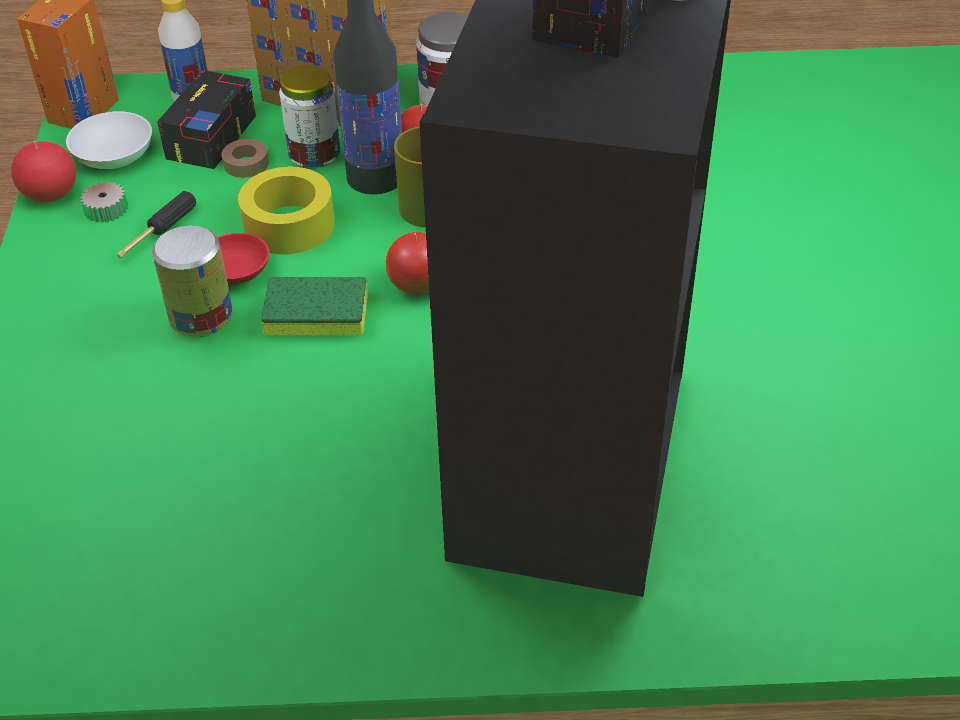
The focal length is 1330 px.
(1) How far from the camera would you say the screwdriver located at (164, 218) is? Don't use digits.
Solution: one hundred sixty-five centimetres
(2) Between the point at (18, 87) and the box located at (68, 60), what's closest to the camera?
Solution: the box located at (68, 60)
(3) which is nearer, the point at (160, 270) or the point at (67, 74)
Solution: the point at (160, 270)
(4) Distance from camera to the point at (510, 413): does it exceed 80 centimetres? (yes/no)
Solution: yes
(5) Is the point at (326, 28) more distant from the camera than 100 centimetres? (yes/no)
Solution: yes
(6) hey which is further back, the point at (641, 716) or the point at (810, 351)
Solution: the point at (641, 716)
